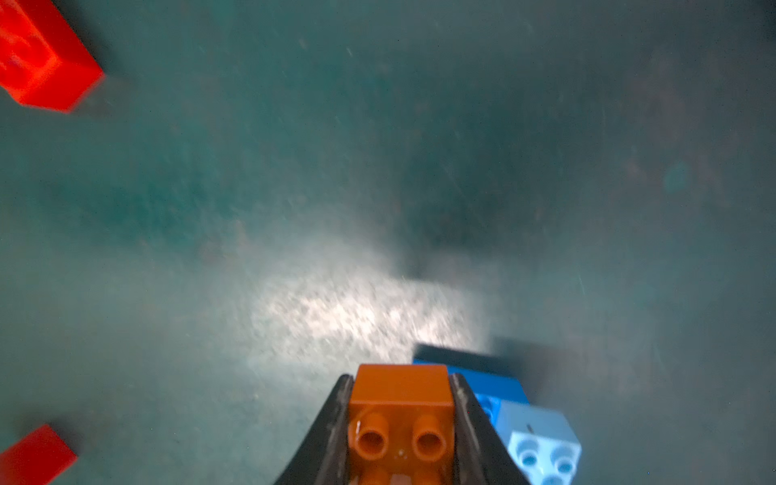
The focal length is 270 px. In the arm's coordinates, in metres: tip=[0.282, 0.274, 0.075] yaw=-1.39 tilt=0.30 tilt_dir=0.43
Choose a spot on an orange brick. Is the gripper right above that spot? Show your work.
Orange brick: at (401, 413)
Spot straight below the gripper: (391, 394)
Error right in the image ≈ 0.004 m
Error up in the image ≈ 0.009 m (measured in the arm's xy plane; from this camera angle, the point appears below the landing spot)
Image right, in the arm's axes = (cos(yaw), sin(yaw)) = (cos(-1.39), sin(-1.39)) = (0.180, -0.984)
Image up, in the arm's axes = (-sin(yaw), cos(yaw)) = (0.984, 0.180)
Move = error right · image right + error up · image up = 0.004 · (0.180, -0.984) + 0.009 · (0.984, 0.180) = (0.010, -0.002) m
Goal = tip + move = (0.282, 0.274) + (0.010, -0.002) = (0.292, 0.272) m
Distance to move = √(0.010² + (-0.002)²) = 0.010 m
Lined up (within 0.02 m)? 0.010 < 0.02, so yes
